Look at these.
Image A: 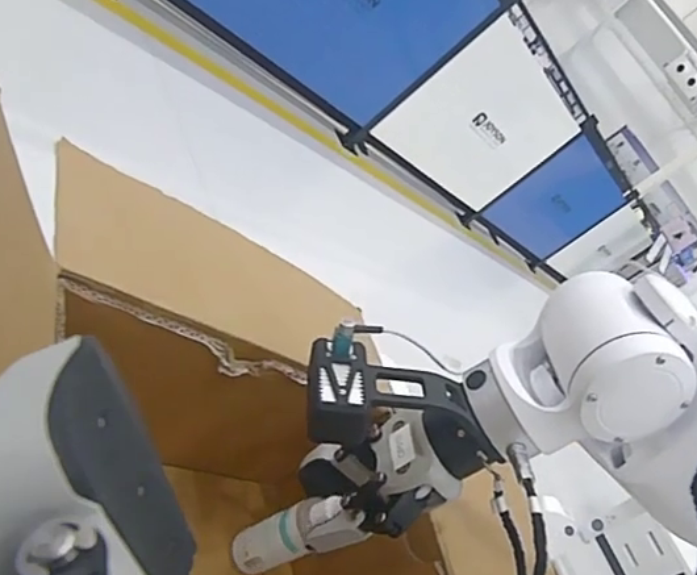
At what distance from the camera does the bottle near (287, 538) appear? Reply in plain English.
The camera's distance to the bottle near (287, 538) comes out to 46 centimetres.
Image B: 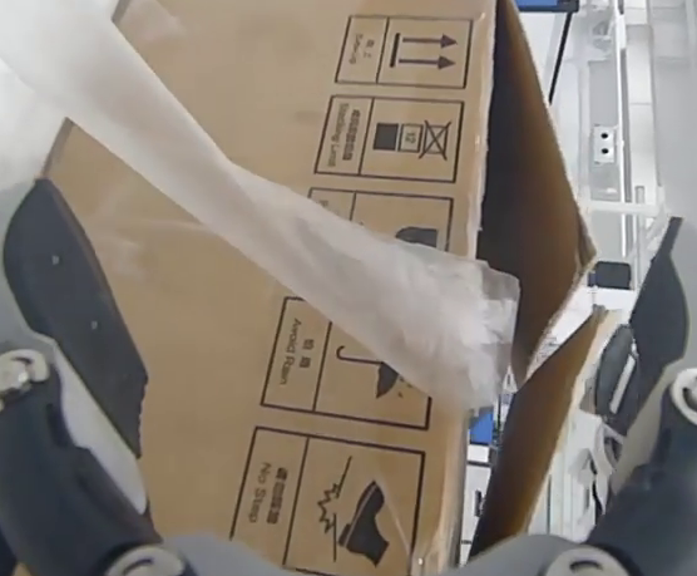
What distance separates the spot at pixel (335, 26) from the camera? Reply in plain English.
The camera's distance to the spot at pixel (335, 26) comes out to 22 centimetres.
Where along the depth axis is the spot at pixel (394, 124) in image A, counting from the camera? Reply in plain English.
Along the camera's viewing axis, the spot at pixel (394, 124) in image A is 346 centimetres out.
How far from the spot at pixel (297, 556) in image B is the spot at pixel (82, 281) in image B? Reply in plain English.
The spot at pixel (297, 556) in image B lies at a distance from the spot at pixel (82, 281) in image B of about 10 centimetres.
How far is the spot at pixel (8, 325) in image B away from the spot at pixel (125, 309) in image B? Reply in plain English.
From the spot at pixel (8, 325) in image B to the spot at pixel (125, 309) in image B it is 12 centimetres.
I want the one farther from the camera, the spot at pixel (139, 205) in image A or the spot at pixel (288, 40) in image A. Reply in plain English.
Of the spot at pixel (139, 205) in image A and the spot at pixel (288, 40) in image A, the more remote from the camera is the spot at pixel (288, 40) in image A.
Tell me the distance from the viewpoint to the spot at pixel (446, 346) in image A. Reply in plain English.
The spot at pixel (446, 346) in image A is at a depth of 302 centimetres.
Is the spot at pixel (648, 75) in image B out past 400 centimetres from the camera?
yes
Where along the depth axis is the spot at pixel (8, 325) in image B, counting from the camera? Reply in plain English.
From the lens, the spot at pixel (8, 325) in image B is about 8 centimetres away.
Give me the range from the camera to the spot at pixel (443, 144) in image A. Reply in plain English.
Measured from the camera, the spot at pixel (443, 144) in image A is 372 centimetres away.
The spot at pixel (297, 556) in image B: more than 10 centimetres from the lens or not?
yes
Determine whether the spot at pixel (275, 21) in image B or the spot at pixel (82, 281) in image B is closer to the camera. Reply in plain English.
Of the spot at pixel (275, 21) in image B and the spot at pixel (82, 281) in image B, nearest the camera position is the spot at pixel (82, 281) in image B.
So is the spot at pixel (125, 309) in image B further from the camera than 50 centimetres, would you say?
no
